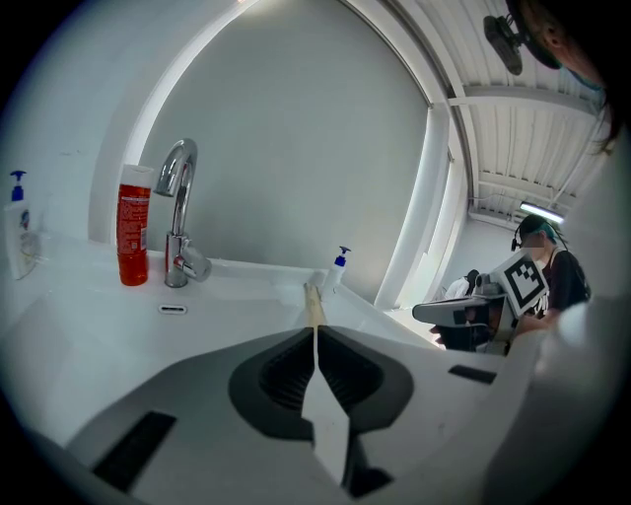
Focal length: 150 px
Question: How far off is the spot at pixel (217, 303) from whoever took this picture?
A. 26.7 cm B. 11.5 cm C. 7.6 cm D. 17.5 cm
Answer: A.

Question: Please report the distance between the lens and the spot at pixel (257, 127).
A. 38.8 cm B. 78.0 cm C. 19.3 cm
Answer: A.

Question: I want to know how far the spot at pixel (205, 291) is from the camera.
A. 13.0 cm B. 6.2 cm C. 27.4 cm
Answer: C.

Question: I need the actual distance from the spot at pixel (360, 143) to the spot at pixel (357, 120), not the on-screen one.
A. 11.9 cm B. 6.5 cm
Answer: A.

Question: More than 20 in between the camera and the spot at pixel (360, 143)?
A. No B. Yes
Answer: B.

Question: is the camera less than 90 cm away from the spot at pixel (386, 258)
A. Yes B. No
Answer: B.

